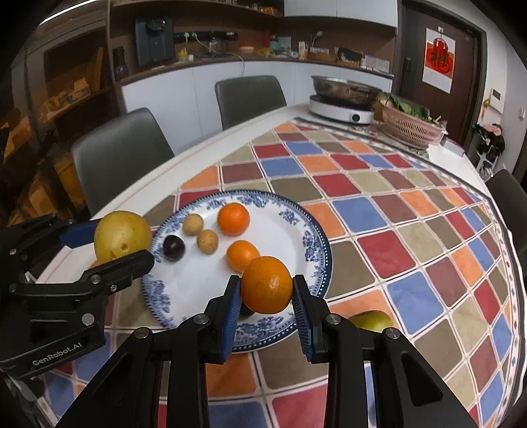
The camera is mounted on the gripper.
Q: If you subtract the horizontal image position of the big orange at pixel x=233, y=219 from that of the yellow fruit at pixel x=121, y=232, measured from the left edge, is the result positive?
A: no
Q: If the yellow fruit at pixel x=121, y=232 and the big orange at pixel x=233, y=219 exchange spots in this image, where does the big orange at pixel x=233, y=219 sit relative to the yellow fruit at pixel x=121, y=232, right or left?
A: left
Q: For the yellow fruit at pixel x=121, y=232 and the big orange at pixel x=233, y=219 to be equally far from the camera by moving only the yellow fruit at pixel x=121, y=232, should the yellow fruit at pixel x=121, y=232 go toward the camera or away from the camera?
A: away from the camera
